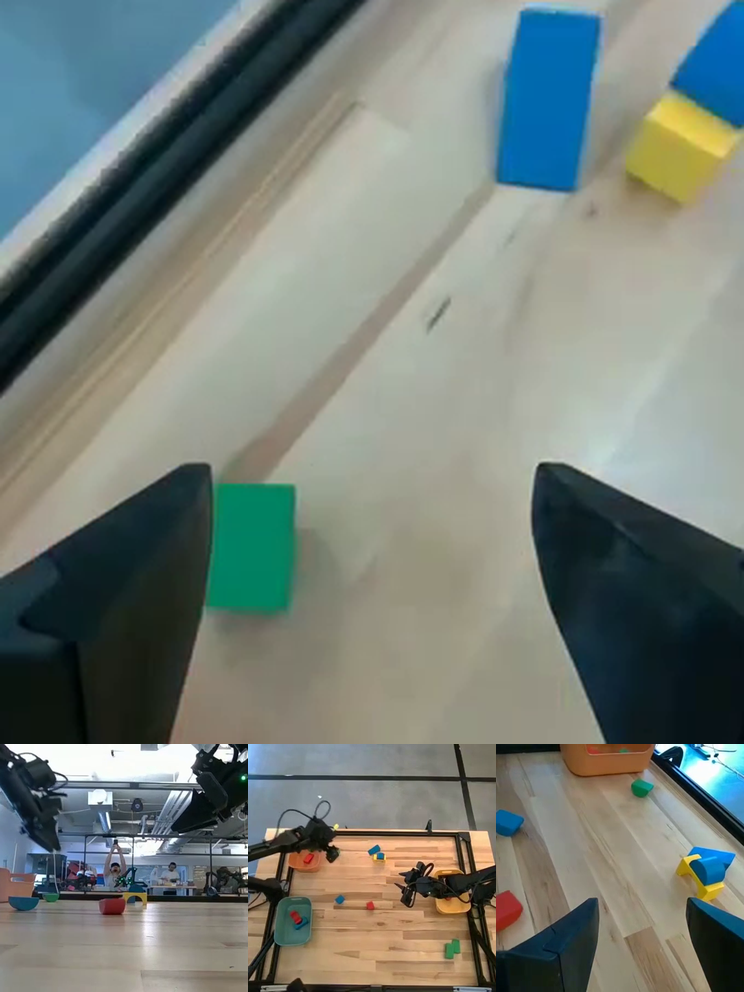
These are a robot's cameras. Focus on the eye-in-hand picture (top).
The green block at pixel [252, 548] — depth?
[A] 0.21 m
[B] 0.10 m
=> [A]
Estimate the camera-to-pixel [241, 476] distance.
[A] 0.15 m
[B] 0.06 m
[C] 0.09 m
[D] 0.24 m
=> [D]
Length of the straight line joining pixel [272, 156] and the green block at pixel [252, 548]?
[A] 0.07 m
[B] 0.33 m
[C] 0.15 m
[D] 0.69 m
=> [C]
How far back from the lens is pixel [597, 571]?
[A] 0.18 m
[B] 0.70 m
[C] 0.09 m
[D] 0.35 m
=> [C]
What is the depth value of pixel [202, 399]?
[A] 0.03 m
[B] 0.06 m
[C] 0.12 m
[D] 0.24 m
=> [D]
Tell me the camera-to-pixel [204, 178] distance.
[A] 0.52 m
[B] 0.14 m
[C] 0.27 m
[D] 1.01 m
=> [C]
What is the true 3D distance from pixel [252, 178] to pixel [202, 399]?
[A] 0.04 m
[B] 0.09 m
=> [B]
